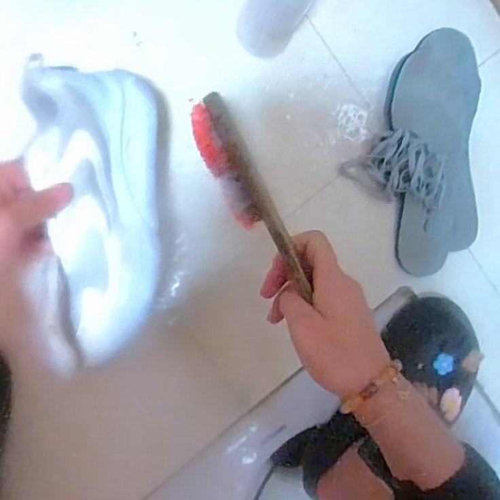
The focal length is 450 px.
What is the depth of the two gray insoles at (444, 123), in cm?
46.3
